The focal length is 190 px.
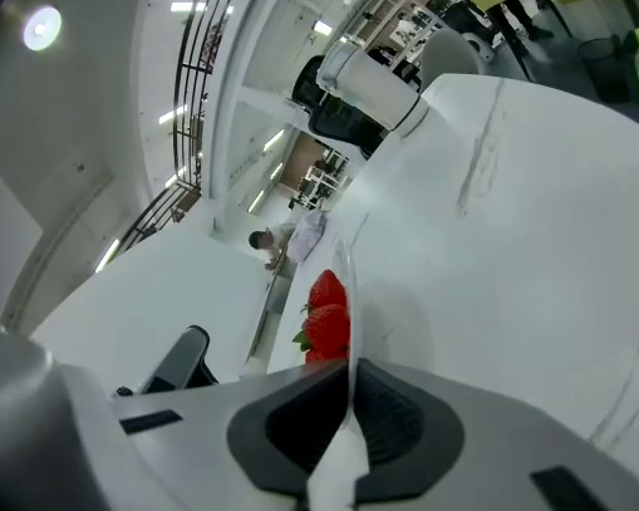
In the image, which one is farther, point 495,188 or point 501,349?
point 495,188

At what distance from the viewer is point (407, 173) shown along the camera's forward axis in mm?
230

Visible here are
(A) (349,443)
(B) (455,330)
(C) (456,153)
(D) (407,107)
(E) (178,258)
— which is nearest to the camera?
(B) (455,330)

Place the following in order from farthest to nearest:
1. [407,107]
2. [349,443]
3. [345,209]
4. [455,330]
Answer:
[345,209]
[407,107]
[349,443]
[455,330]

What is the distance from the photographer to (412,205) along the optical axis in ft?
0.620

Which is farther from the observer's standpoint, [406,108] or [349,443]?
[406,108]

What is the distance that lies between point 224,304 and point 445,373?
2.017 m

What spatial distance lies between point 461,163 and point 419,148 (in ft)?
0.359

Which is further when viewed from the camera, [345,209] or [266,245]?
[266,245]

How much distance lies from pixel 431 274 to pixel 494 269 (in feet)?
0.157

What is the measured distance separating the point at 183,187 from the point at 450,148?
5.424 meters

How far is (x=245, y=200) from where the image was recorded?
16.076 feet

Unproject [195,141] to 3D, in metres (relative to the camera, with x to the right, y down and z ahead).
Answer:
(-2.551, -2.285, 3.285)

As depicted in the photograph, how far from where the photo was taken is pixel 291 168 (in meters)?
5.463

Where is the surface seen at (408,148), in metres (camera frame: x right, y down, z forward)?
(0.136, -0.173, 0.260)

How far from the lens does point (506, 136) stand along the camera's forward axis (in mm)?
95

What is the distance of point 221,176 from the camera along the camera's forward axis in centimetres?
354.5

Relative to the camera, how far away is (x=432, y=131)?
0.210 meters

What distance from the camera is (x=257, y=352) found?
1.325 meters

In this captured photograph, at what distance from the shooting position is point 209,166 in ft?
10.843

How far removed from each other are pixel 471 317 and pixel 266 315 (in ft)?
4.930

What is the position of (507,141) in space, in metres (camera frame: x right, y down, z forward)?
(0.143, -0.095, 0.094)

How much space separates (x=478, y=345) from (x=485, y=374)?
1.5 centimetres
